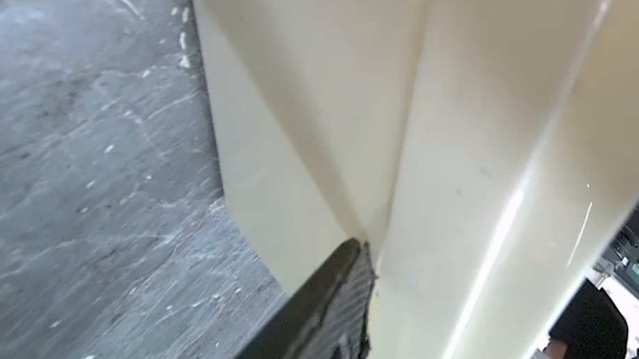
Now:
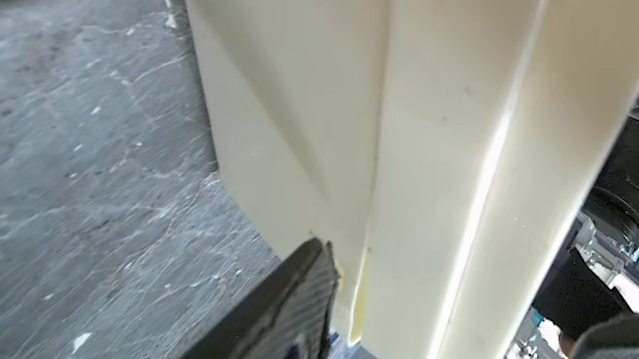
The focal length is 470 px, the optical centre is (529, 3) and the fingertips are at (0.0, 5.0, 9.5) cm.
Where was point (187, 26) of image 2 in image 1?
[199, 64]
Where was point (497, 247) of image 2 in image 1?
[504, 300]
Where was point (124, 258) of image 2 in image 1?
[129, 284]
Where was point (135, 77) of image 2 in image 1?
[148, 115]
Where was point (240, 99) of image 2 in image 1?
[254, 120]
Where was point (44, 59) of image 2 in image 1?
[62, 105]
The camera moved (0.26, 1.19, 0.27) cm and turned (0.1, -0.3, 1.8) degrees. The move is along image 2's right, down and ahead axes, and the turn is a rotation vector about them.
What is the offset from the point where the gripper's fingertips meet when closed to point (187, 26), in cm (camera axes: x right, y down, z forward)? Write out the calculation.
In image 1: (199, 64)
Lens distortion: small
With the camera's turn undone = (199, 64) rotated by (-0.1, 0.3, -1.8) degrees = (205, 75)
Shift in y = 75 - 26 = 49 px
Pixels from centre = 75 - 3 = 72 px
Depth = (focal length * move down - pixels from centre * move ahead) / shift = (470 * 1.19 - 72 * 0.27) / 49 = (559.3 - 19.44) / 49 = 539.86 / 49 = 11.0 cm
Right of the camera = (x - centre x) * depth / focal length = (187 - 529) * 11.0 / 470 = -8.0 cm
Down from the camera = (y - centre y) * depth / focal length = (26 - 3) * 11.0 / 470 = 0.5 cm
From the fingertips = (right, down, depth) - fingertips = (-8.0, 0.5, 11.0) - (0.0, 5.0, 9.5) = (-8.0, -4.5, 1.5) cm
Is that point where the fingertips would close? no
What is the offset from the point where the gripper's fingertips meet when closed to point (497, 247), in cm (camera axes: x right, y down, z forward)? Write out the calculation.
In image 1: (504, 300)
Lens distortion: small
With the camera's turn undone = (504, 300) rotated by (-0.1, 0.3, -1.8) degrees = (516, 302)
Shift in y = 302 - 247 = 55 px
Pixels from centre = 302 - 3 = 299 px
Depth = (focal length * move down - pixels from centre * move ahead) / shift = (470 * 1.19 - 299 * 0.27) / 55 = (559.3 - 80.73) / 55 = 478.57 / 55 = 8.7 cm
Right of the camera ≈ -0.6 cm
Down from the camera ≈ 4.2 cm
From the fingertips = (right, down, depth) - fingertips = (-0.6, 4.2, 8.7) - (0.0, 5.0, 9.5) = (-0.6, -0.8, -0.8) cm
Is that point where the fingertips would close? maybe
